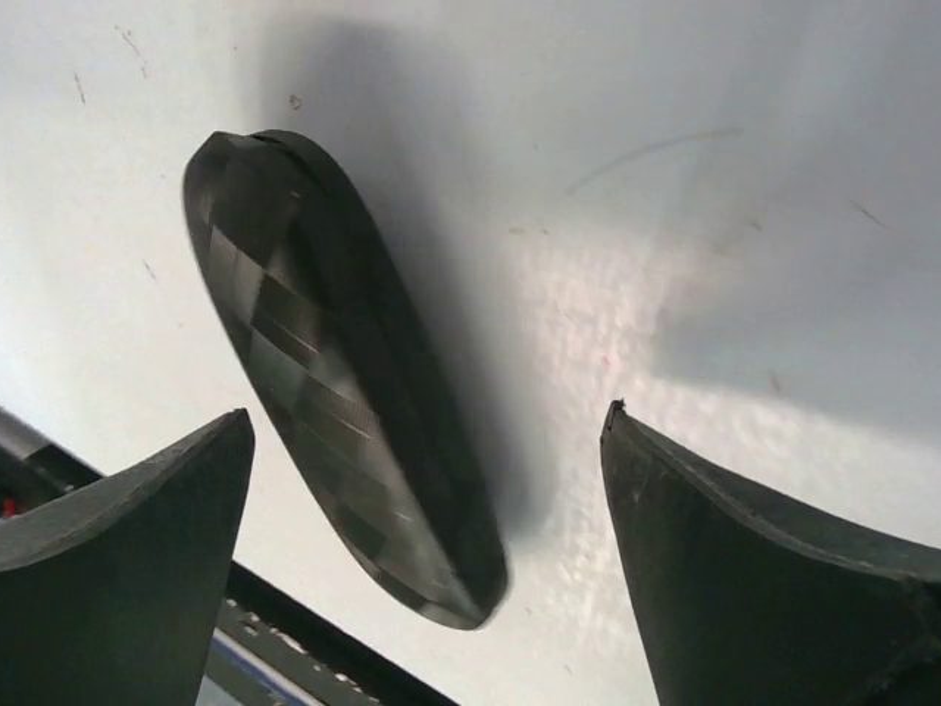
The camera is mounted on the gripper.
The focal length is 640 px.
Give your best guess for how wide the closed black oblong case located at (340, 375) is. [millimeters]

51 mm

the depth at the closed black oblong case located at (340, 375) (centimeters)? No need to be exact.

15 cm

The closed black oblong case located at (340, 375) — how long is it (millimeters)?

152 mm

